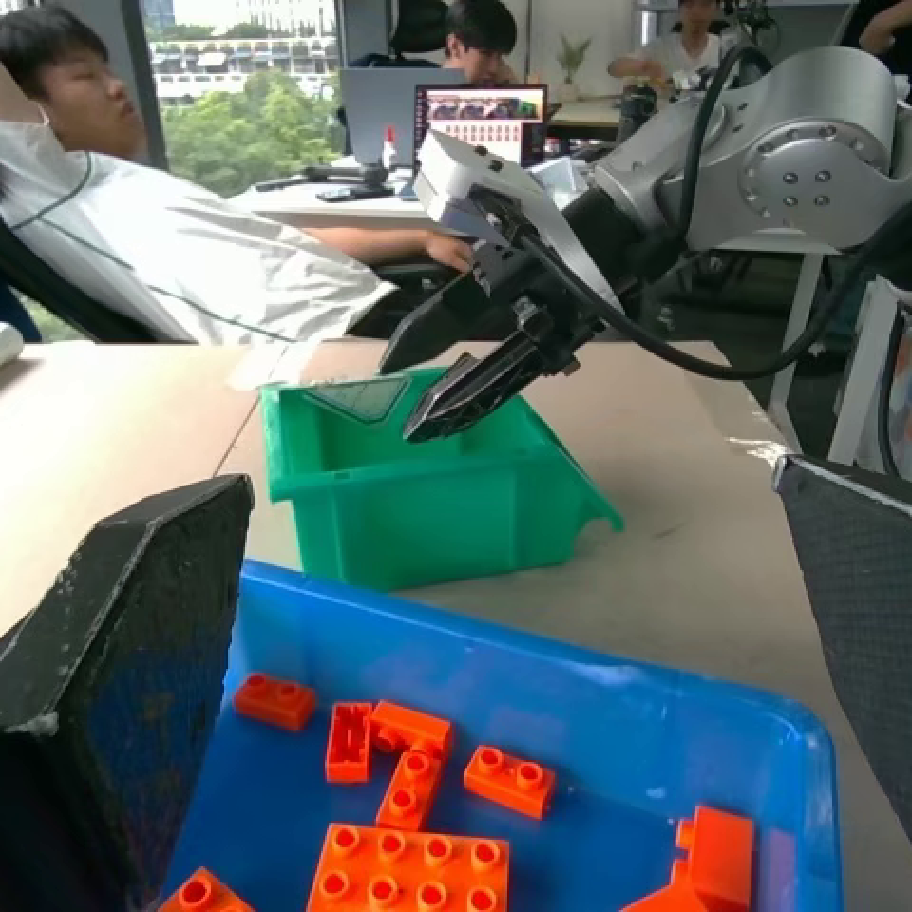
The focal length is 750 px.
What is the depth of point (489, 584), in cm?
36.8
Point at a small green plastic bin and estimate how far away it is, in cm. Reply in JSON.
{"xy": [396, 513], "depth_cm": 33.0}
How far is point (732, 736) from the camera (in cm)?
22.5
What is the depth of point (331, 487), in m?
0.31
